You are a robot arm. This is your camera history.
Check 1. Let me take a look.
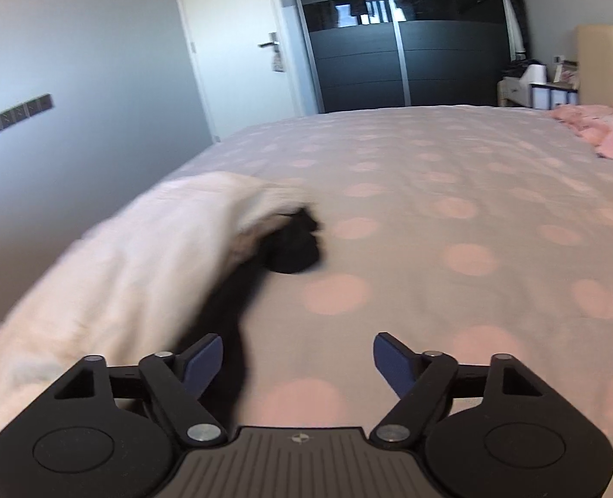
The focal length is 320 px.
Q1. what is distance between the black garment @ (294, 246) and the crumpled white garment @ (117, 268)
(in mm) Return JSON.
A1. {"result_mm": 207}

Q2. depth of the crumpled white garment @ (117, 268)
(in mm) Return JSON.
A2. {"result_mm": 303}

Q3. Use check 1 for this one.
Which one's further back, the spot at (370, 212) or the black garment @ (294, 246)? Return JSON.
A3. {"result": "spot at (370, 212)"}

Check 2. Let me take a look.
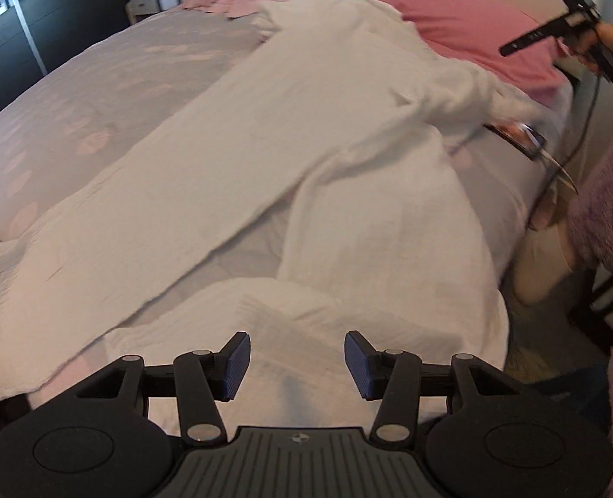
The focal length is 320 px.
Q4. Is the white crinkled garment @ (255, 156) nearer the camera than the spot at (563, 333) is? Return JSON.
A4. {"result": true}

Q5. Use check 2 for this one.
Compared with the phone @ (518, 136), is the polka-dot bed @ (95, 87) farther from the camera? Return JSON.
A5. {"result": true}

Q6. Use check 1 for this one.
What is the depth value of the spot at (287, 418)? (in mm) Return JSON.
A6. {"result_mm": 237}

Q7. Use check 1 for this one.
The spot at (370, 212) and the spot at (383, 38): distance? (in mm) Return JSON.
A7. {"result_mm": 2111}

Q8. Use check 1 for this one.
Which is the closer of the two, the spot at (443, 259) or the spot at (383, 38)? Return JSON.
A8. {"result": "spot at (443, 259)"}

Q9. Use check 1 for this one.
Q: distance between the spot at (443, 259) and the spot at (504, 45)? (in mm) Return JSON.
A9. {"result_mm": 2386}

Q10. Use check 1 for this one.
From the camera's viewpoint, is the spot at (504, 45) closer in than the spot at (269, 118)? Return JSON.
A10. {"result": true}

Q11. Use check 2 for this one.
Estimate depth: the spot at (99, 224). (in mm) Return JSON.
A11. {"result_mm": 318}

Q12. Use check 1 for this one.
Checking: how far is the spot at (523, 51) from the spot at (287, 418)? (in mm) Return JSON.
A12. {"result_mm": 2702}

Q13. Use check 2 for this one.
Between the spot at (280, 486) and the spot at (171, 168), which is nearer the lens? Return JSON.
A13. {"result": "spot at (280, 486)"}

